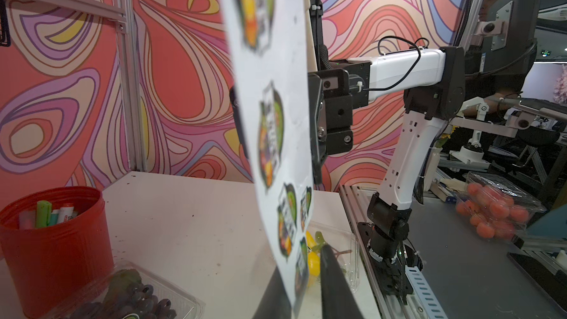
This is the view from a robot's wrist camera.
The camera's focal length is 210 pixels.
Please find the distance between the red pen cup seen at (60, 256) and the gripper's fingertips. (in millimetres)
Around 430 millimetres.
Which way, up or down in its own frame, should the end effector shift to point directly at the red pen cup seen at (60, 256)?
Down.
